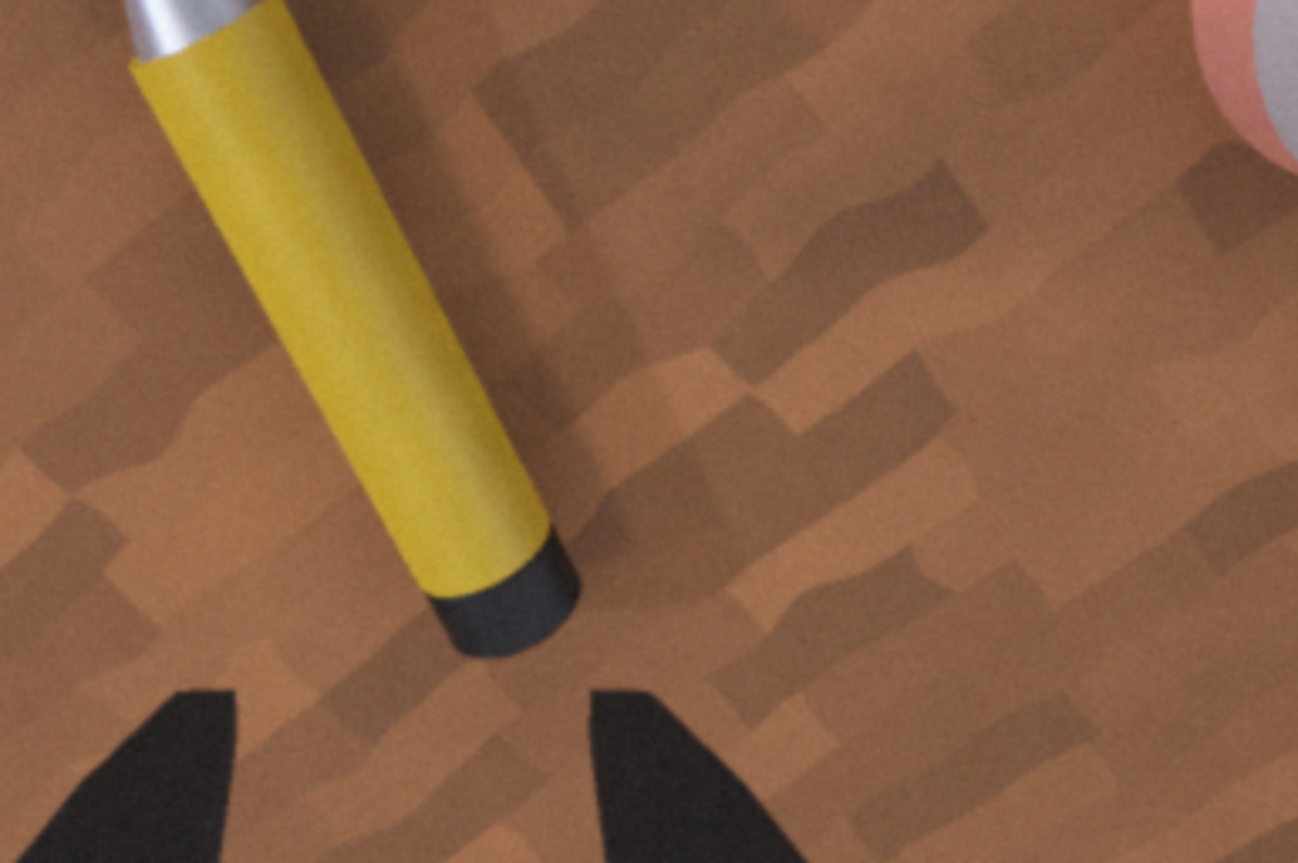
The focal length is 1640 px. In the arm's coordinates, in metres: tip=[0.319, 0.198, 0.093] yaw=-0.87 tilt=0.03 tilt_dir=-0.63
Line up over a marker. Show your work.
Marker: at (332, 268)
Going straight down, the gripper lands at: (399, 396)
Error right in the image ≈ -0.007 m
Error up in the image ≈ 0.016 m
Image right, in the arm's axes = (cos(yaw), sin(yaw)) = (cos(-0.87), sin(-0.87)) = (0.645, -0.764)
Image up, in the arm's axes = (-sin(yaw), cos(yaw)) = (0.764, 0.645)
Move = error right · image right + error up · image up = -0.007 · (0.645, -0.764) + 0.016 · (0.764, 0.645) = (0.008, 0.016) m
Target = tip + move = (0.319, 0.198) + (0.008, 0.016) = (0.327, 0.214) m
Length of the move = √(0.008² + 0.016²) = 0.018 m
Lined up before moving (within 0.02 m)? 0.018 < 0.02, so yes
